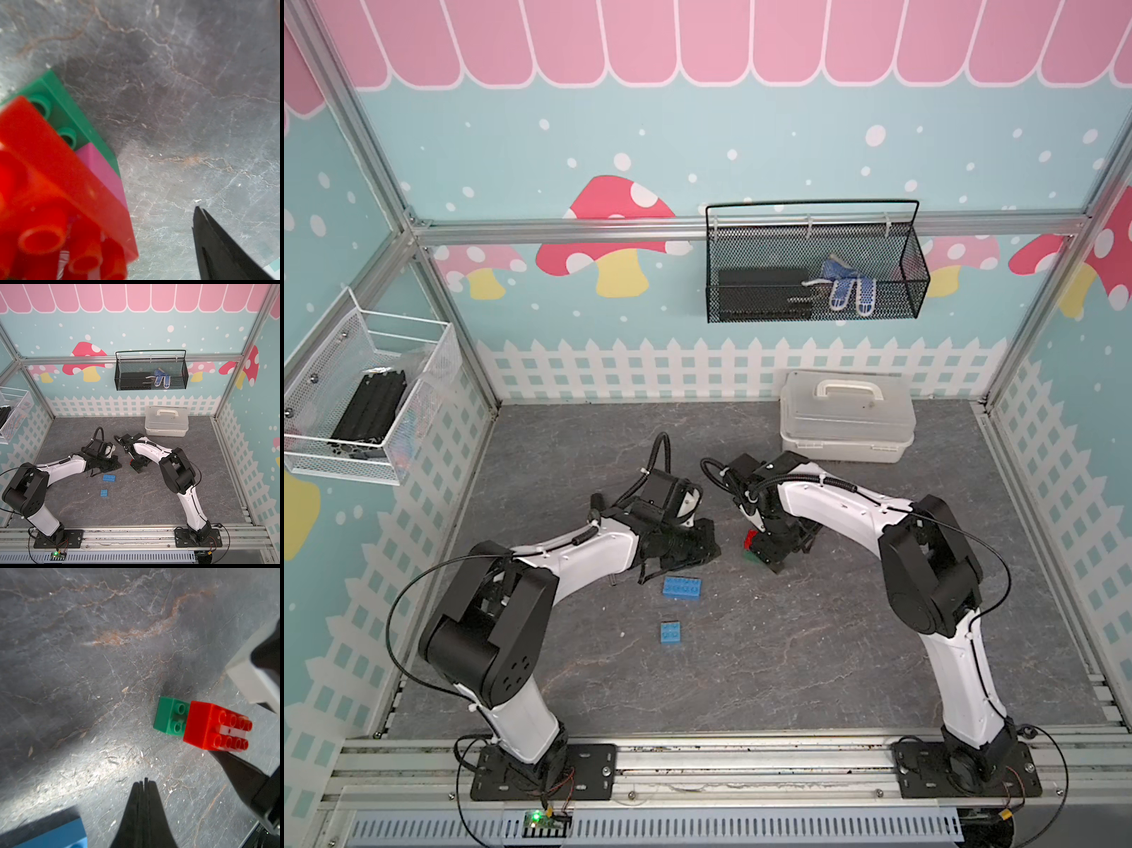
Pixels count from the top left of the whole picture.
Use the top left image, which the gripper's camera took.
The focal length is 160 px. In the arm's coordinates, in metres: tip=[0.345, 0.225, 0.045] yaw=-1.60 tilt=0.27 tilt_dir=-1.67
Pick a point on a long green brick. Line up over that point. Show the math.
Long green brick: pixel (67, 96)
Where the gripper would land: (128, 184)
Gap right in the picture: about -0.033 m
Gap up in the picture: about 0.068 m
Picture right, in the arm's axes = (cos(yaw), sin(yaw)) = (cos(-1.60), sin(-1.60)) = (-0.029, -1.000)
Picture up, in the arm's axes = (-sin(yaw), cos(yaw)) = (1.000, -0.029)
Move = gap right * picture right + gap up * picture up = -0.033 * (-0.029, -1.000) + 0.068 * (1.000, -0.029) = (0.069, 0.031) m
Target = tip + move = (0.345, 0.225) + (0.069, 0.031) = (0.414, 0.256) m
Length of the move = sqrt(0.069^2 + 0.031^2) = 0.076 m
Lined up before the move (within 0.02 m)? 0.076 >= 0.02, so no
